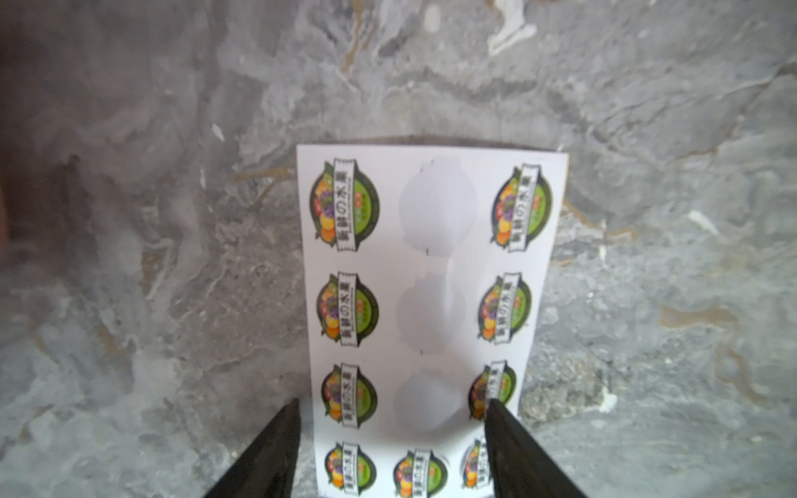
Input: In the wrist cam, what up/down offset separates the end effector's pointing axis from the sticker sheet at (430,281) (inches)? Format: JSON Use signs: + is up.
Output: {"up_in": 1.7}
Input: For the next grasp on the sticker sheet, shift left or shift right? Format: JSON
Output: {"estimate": "right"}
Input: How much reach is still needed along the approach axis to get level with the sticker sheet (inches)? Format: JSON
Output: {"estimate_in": 0.4}
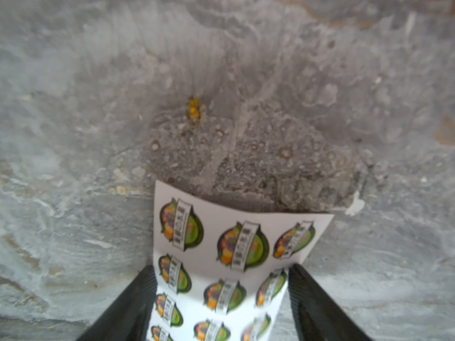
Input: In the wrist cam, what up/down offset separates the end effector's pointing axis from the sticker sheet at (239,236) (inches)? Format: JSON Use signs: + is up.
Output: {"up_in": 1.3}
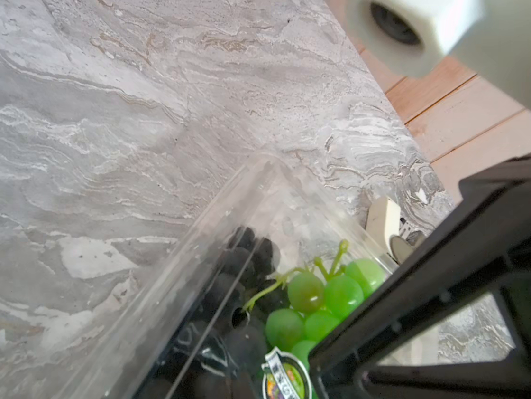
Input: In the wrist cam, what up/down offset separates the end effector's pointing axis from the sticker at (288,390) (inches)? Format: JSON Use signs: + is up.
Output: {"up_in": -0.6}
